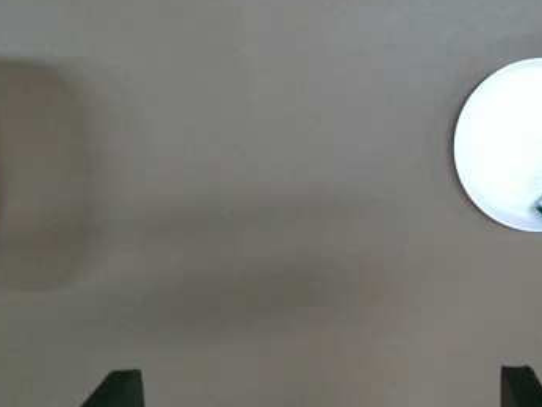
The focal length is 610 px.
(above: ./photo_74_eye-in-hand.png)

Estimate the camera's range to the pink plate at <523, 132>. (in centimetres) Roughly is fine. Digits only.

61

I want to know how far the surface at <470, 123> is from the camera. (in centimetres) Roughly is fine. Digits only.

62

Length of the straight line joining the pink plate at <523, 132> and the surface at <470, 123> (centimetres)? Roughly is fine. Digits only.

6

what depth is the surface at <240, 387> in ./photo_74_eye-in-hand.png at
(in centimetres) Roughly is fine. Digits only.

72

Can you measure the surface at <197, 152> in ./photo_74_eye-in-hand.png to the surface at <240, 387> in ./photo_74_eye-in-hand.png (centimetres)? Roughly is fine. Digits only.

27

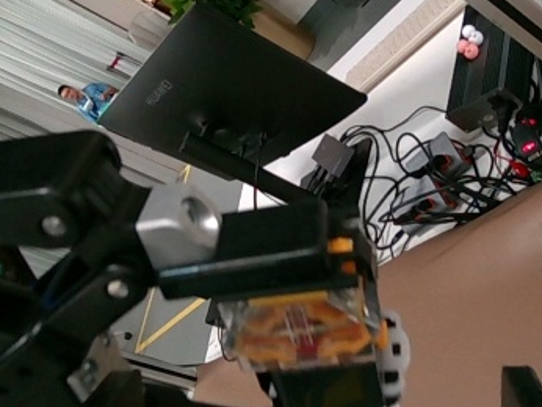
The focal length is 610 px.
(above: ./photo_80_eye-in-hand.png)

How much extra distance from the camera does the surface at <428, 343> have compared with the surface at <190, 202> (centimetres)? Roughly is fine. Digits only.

58

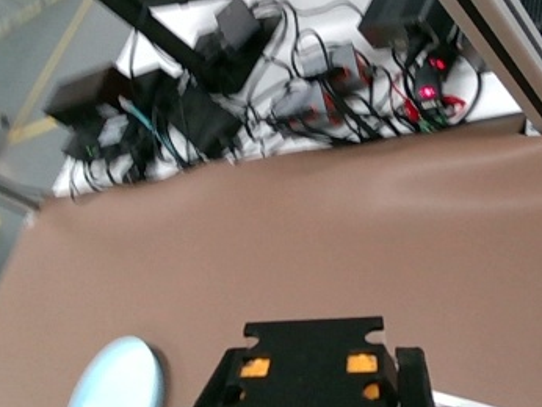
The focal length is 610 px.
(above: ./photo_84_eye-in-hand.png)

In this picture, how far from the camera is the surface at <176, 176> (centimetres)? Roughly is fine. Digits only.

106

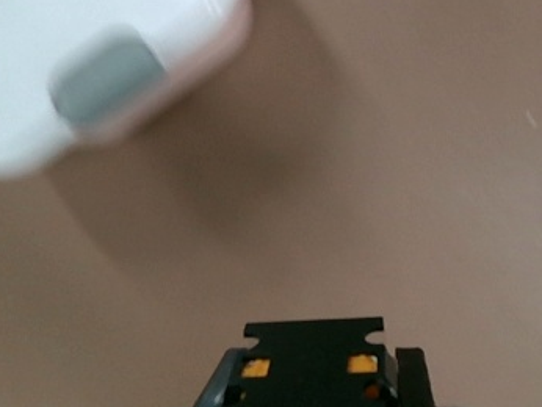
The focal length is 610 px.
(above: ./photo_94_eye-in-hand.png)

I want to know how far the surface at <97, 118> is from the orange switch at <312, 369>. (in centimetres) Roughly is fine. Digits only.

28

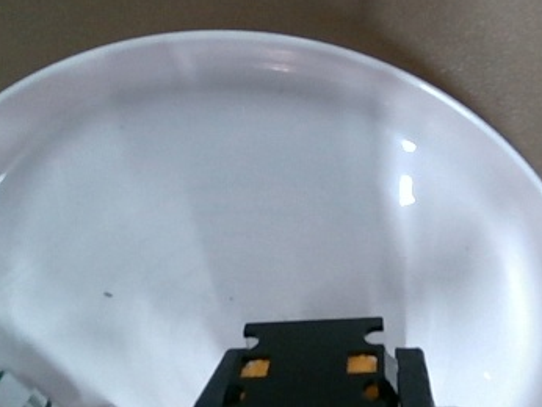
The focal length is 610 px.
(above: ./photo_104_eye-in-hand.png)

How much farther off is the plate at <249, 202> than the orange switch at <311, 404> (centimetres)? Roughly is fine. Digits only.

3

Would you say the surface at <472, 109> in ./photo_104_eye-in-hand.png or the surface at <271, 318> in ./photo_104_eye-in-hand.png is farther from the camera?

surface at <271, 318> in ./photo_104_eye-in-hand.png

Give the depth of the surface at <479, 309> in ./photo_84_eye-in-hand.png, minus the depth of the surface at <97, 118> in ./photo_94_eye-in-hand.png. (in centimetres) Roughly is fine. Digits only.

17

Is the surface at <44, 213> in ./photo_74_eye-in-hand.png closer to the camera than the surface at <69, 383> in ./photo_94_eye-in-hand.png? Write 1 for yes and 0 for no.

0

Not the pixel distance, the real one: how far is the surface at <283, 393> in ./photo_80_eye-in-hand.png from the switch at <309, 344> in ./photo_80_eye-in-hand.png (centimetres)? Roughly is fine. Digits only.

3

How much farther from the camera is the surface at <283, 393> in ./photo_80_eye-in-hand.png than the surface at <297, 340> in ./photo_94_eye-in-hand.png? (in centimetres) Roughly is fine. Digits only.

9

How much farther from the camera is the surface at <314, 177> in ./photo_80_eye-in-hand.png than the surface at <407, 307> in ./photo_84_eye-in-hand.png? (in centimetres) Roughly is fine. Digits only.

63

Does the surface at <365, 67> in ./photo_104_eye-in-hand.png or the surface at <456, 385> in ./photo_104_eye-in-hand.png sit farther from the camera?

surface at <456, 385> in ./photo_104_eye-in-hand.png

